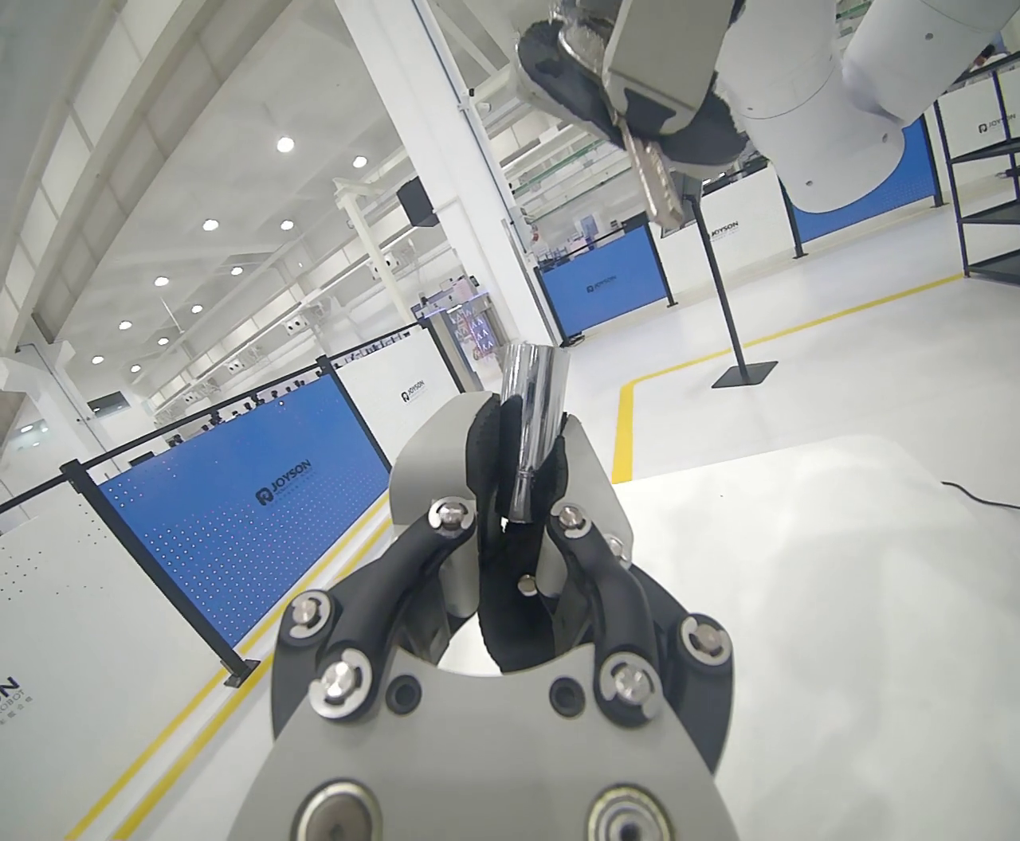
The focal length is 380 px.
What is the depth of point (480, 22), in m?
3.905
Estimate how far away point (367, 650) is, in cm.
6.3
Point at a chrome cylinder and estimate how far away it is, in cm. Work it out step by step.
Location: (532, 393)
Endpoints: (521, 521), (537, 345)
Size in the image = sqrt((537 - 521)^2 + (521 - 345)^2) = 177 px
True size ≈ 4.8 cm
Depth = focal length * true size / size in the image = 380 * 4.8 / 177 = 10.3 cm
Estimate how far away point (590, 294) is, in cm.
508.5
